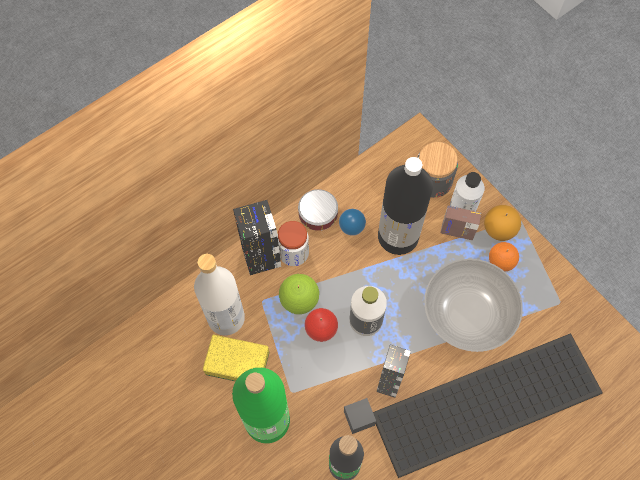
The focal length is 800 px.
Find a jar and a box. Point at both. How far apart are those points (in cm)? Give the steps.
Jar: at (439, 166), depth ≈ 164.5 cm
Box: at (258, 237), depth ≈ 150.2 cm
Gap across the image ≈ 39.2 cm
Depth gap = 164.5 − 150.2 = 14.3 cm
Distance = √(gap across the image² + depth gap²) = √(39.2² + 14.3²) = 41.7 cm
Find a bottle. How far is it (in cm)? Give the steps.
Position in the image: (262, 404)
Edges: (238, 411), (286, 399)
Size in the image = √((286 − 238)² + (411 − 399)²) = 49 px
Physical size ≈ 8.2 cm
Depth = focal length × physical size ÷ size in the image = 800 × 8.2 ÷ 49 = 133.9 cm
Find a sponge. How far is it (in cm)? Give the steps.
Position in the image: (233, 357)
Edges: (207, 354), (265, 366)
Size in the image = √((265 − 207)² + (366 − 354)²) = 59 px
Physical size ≈ 11.8 cm
Depth = focal length × physical size ÷ size in the image = 800 × 11.8 ÷ 59 = 160.0 cm
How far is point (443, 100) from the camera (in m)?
2.65
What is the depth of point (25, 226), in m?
1.51
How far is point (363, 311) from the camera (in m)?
1.50
